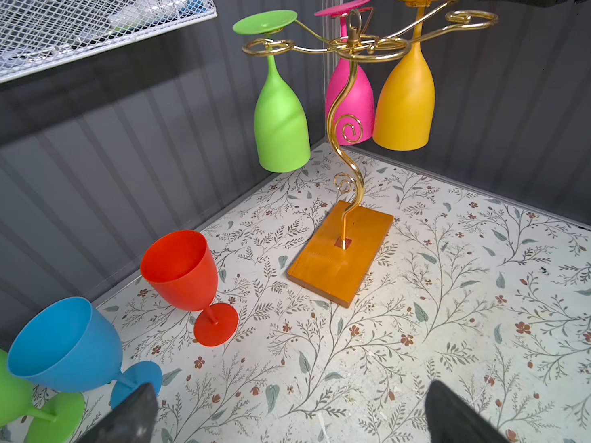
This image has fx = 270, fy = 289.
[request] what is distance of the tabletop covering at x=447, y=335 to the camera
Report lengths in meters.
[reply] 0.397 metres
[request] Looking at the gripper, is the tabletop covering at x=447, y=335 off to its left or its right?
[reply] right
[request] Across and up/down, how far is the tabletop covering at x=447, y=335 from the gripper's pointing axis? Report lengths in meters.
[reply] right: 0.234 metres; down: 0.204 metres
